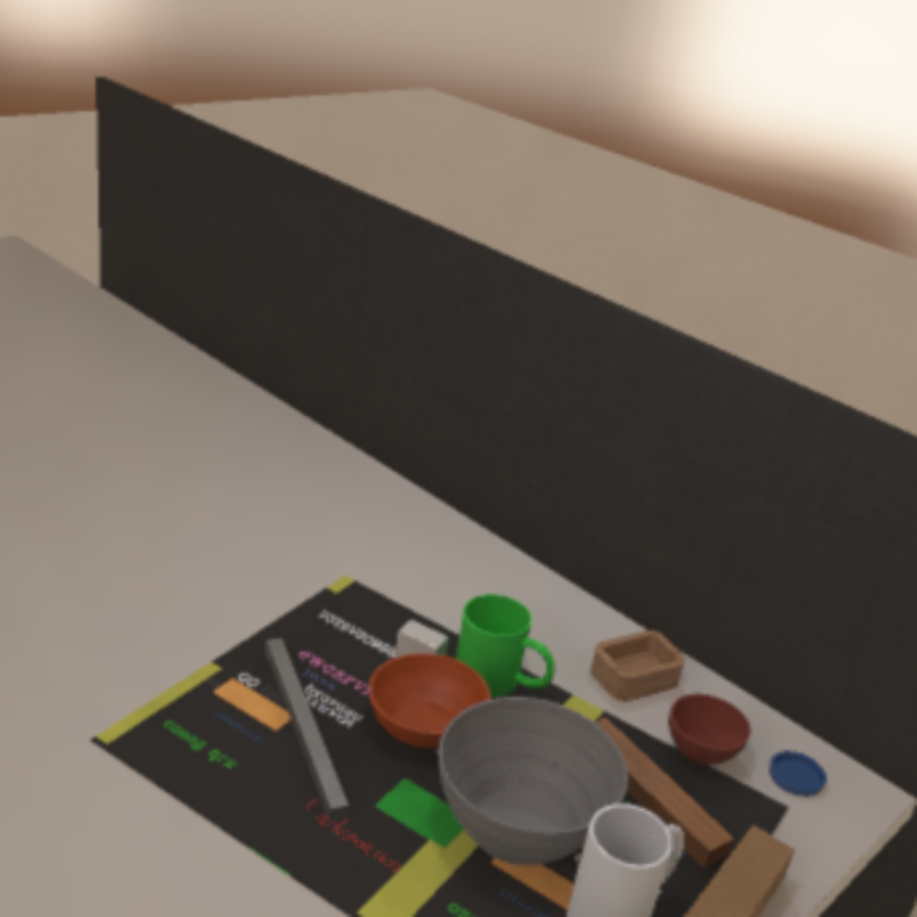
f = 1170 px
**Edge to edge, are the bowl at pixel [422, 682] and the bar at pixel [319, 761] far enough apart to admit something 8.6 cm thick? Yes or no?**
No

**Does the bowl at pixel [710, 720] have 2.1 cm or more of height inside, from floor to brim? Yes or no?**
Yes

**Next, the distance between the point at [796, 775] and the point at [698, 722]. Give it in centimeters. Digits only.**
11.1

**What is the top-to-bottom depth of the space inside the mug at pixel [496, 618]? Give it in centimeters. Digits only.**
7.6

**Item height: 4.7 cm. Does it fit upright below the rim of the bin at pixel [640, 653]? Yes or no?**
No

